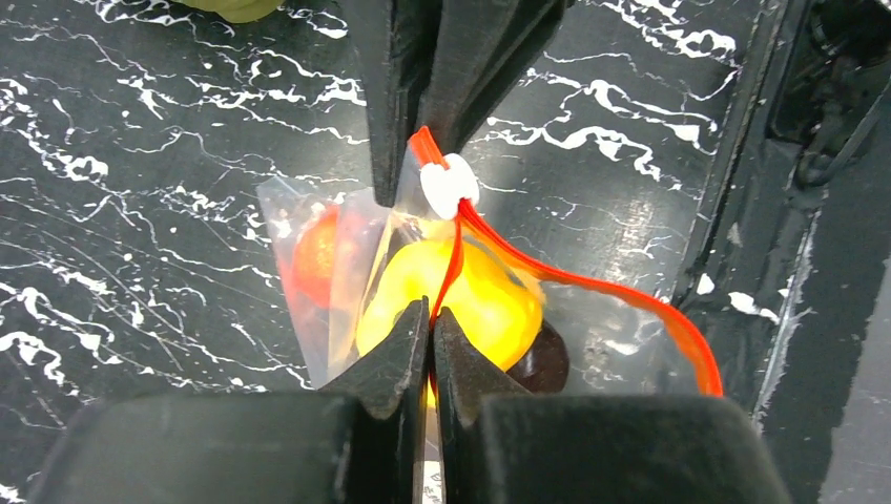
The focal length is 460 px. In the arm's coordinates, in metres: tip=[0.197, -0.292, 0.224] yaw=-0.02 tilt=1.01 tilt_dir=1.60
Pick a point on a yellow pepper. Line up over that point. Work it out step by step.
Yellow pepper: pixel (496, 309)
Where the gripper would land: (460, 316)
Offset right in the picture: about 0.023 m
Offset up in the picture: about 0.002 m
Picture right, in the arm's axes = (cos(yaw), sin(yaw)) = (cos(-0.02), sin(-0.02)) = (1.000, -0.020)
Picture up, in the arm's axes = (-sin(yaw), cos(yaw)) = (0.020, 1.000)
Move = offset right * picture right + offset up * picture up = 0.023 * (1.000, -0.020) + 0.002 * (0.020, 1.000) = (0.023, 0.002) m
Goal = tip + move = (0.197, -0.292) + (0.023, 0.002) = (0.220, -0.290) m
Length of the move = sqrt(0.023^2 + 0.002^2) = 0.023 m
Lined up to begin with (within 0.02 m)? 0.023 >= 0.02, so no
